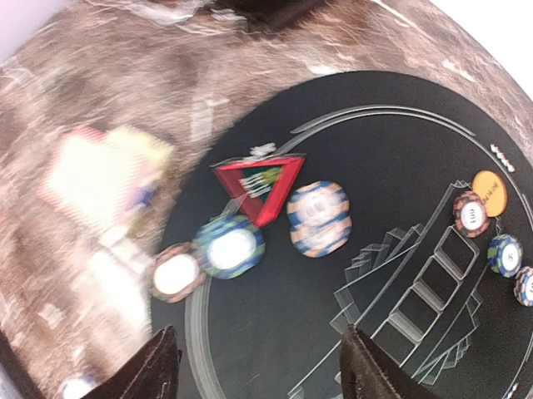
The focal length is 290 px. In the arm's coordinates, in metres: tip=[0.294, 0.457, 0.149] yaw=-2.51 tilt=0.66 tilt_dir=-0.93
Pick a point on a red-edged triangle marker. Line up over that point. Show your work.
Red-edged triangle marker: pixel (265, 179)
Going straight down, the gripper lands at: (261, 297)
Error right in the image ≈ 0.004 m
Error up in the image ≈ 0.099 m
Image right, in the arm's axes = (cos(yaw), sin(yaw)) = (cos(-2.51), sin(-2.51)) = (-0.807, -0.590)
Image up, in the arm's axes = (-sin(yaw), cos(yaw)) = (0.590, -0.807)
Move = error right × image right + error up × image up = 0.004 × (-0.807, -0.590) + 0.099 × (0.590, -0.807) = (0.055, -0.082) m
Goal = tip + move = (0.294, 0.457) + (0.055, -0.082) = (0.349, 0.375) m
Length of the move = √(0.055² + (-0.082)²) = 0.099 m
Lined up already (within 0.02 m)? 0.099 ≥ 0.02, so no
